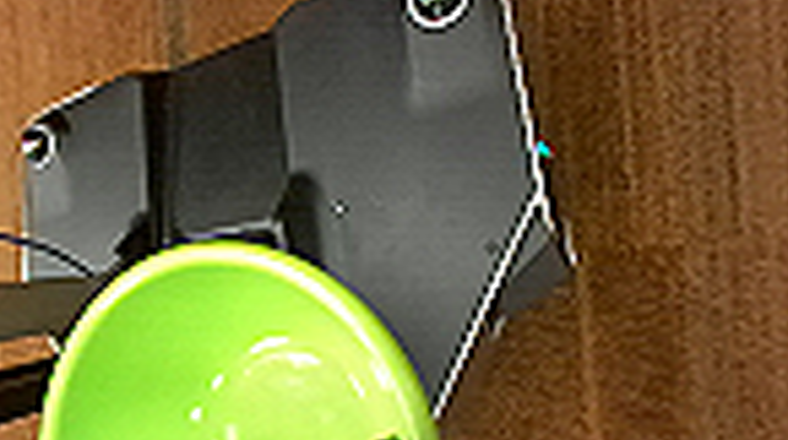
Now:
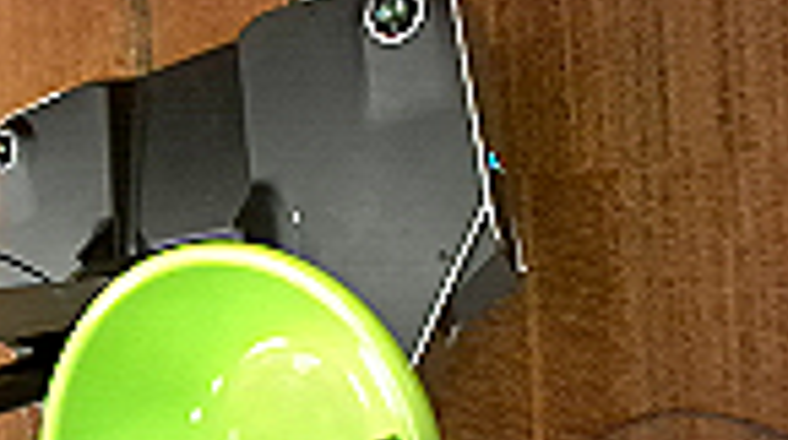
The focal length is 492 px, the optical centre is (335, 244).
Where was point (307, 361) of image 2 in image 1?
moved
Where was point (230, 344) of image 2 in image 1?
moved
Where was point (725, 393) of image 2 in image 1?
out of view
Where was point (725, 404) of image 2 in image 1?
out of view
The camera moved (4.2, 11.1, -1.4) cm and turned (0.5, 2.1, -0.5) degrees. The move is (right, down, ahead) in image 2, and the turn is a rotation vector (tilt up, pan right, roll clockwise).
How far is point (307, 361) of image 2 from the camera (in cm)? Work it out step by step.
Same point in image 1: it moved, so can't triangulate
Depth by eye ≈ 17.8 cm
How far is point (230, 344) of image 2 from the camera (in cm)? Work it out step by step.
Same point in image 1: it moved, so can't triangulate
Depth by eye ≈ 17.0 cm
